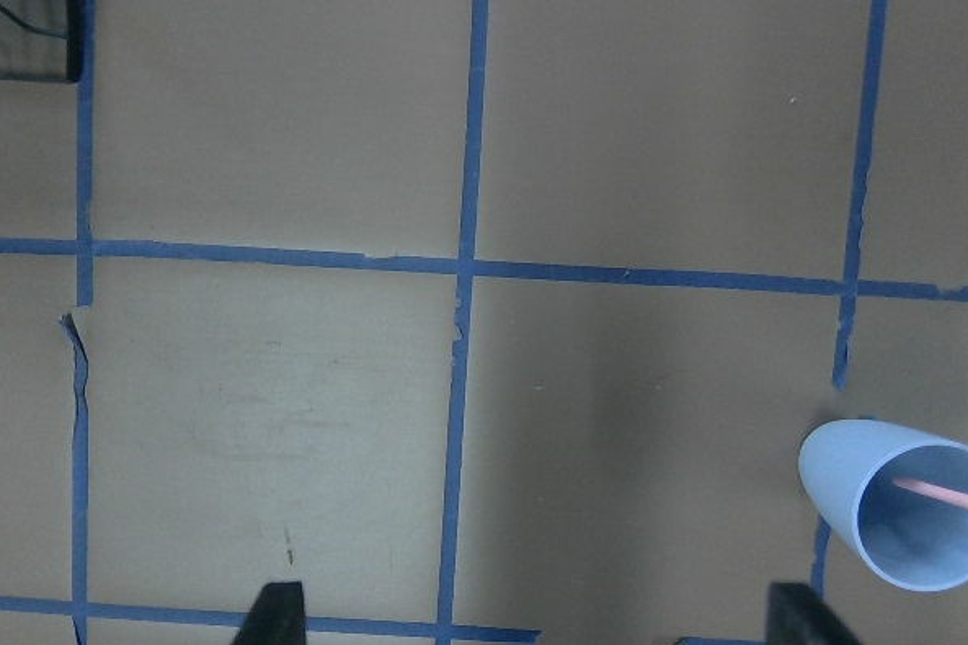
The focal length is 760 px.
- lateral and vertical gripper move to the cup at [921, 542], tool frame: Right by 0.239 m and down by 0.092 m
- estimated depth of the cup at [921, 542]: 0.424 m
